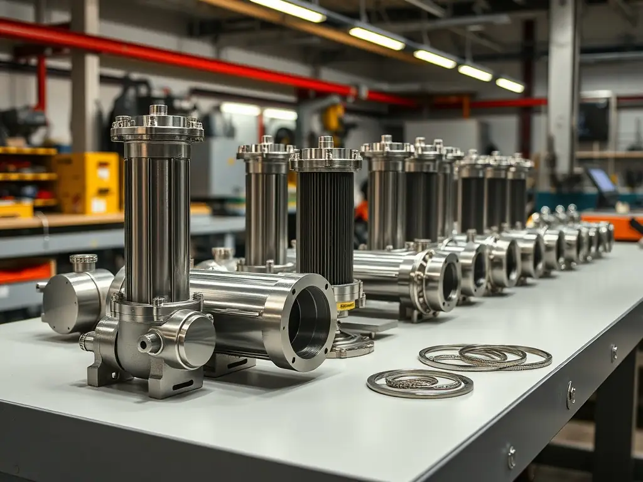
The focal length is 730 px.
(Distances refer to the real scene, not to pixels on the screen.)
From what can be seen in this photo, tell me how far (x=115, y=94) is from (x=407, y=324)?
617 cm

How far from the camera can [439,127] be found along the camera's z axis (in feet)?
34.0

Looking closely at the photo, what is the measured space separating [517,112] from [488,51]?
0.98 meters

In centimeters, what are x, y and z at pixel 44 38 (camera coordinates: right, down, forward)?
(-182, -133, 477)

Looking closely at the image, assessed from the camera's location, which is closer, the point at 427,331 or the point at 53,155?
the point at 427,331

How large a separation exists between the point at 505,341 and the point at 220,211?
17.3 ft

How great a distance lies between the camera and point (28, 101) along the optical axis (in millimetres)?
6047

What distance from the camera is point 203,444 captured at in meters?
0.80

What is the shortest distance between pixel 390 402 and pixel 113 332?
404 mm

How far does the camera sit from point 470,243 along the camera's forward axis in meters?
1.78

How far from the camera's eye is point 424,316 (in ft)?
5.24

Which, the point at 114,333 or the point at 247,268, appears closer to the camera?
the point at 114,333

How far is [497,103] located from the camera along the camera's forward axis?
33.6 feet

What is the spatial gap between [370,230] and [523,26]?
931 cm

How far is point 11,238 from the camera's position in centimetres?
408

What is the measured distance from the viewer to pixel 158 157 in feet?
3.31

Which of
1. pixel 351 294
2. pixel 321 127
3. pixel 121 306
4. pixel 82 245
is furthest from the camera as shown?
pixel 321 127

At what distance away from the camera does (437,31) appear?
1027 cm

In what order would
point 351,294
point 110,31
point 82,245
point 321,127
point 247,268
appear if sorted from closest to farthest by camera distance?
point 351,294, point 247,268, point 82,245, point 110,31, point 321,127

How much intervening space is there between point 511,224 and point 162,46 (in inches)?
244

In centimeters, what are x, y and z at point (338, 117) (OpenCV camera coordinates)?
(20, -141, 828)

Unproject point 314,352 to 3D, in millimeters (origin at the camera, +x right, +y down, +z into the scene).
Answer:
(-10, 168, 1092)
